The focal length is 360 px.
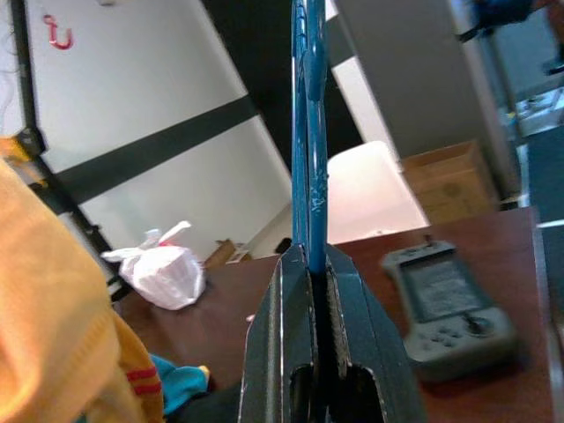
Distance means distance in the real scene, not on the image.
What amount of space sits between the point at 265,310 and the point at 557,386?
30.1 cm

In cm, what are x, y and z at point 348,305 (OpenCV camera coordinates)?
(1.4, 2.1, 7.5)

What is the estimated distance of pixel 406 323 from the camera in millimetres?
367

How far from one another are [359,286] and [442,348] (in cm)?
26.6

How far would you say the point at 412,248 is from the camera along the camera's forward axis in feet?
1.53

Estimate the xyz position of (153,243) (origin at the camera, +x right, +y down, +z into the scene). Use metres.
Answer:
(-0.310, 0.087, 0.855)

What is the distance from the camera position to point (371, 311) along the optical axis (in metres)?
0.07

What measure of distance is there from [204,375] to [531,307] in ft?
1.28

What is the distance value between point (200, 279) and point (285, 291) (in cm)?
76.9

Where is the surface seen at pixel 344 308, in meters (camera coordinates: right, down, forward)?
(0.013, 0.021, 0.074)

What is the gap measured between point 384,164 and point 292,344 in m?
1.02

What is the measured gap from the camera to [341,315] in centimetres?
7.2

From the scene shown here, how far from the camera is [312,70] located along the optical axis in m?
0.09

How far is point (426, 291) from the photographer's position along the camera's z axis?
37.6 cm

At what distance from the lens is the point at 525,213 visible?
0.48 m

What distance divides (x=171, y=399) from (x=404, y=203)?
78.7 centimetres

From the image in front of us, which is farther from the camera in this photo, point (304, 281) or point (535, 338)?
point (535, 338)

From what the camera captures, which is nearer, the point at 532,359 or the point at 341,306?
the point at 341,306

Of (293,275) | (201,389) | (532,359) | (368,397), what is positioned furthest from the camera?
(201,389)

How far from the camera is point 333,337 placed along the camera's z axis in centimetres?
7.4

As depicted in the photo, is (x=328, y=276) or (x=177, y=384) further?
(x=177, y=384)

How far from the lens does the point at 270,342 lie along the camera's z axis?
6.8cm

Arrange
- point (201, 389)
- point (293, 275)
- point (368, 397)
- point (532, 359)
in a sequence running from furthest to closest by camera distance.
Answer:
1. point (201, 389)
2. point (532, 359)
3. point (293, 275)
4. point (368, 397)
